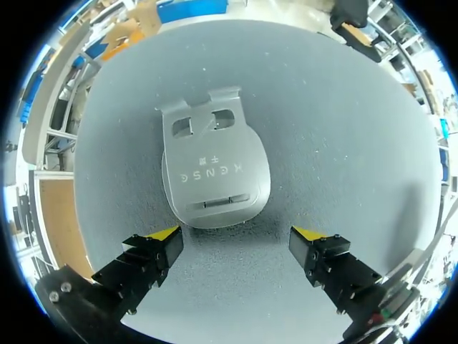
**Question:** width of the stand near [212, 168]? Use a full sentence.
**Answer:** A grasp on the stand near [212, 168] requires a jaw opening of about 8.6 cm.

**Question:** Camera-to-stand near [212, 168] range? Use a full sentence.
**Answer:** The stand near [212, 168] sits 9.7 cm from the camera.

